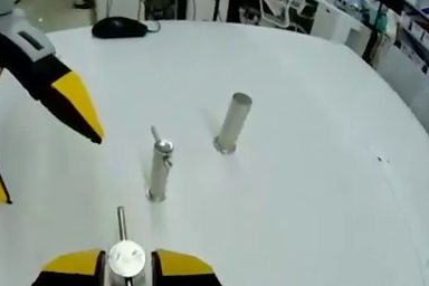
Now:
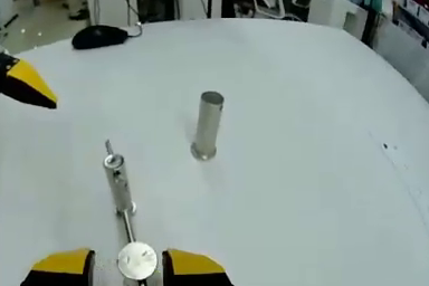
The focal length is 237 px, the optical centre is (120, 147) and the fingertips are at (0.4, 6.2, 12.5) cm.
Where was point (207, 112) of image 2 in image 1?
[234, 111]
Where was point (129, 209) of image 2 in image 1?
[161, 193]
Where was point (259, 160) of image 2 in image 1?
[272, 159]
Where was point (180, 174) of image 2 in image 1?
[205, 166]
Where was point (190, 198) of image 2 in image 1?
[214, 188]
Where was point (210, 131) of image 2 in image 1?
[234, 128]
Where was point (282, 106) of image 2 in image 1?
[292, 113]
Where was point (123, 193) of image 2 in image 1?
[160, 177]
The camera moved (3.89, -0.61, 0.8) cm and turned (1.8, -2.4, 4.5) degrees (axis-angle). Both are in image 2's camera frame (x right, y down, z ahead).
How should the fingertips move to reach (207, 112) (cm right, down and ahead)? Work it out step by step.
In image 1: (234, 111)
Lens distortion: too large to triangulate
Depth ~ 17.9 cm
Right of the camera ~ 6.9 cm
Down from the camera ~ -2.8 cm
From the fingertips = (right, down, depth) - fingertips = (6.9, -2.8, 17.9) - (0.4, 6.2, 12.5) = (6.5, -9.0, 5.4) cm
Would closing now pinch that exact spot? no
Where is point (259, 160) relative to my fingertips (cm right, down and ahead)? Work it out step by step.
In image 1: (272, 159)
Lens distortion: too large to triangulate
Depth ~ 20.5 cm
Right of the camera ~ 13.7 cm
Down from the camera ~ 1.3 cm
From the fingertips = (right, down, depth) - fingertips = (13.7, 1.3, 20.5) - (0.4, 6.2, 12.5) = (13.3, -4.9, 8.0) cm
Would closing now pinch that exact spot? no
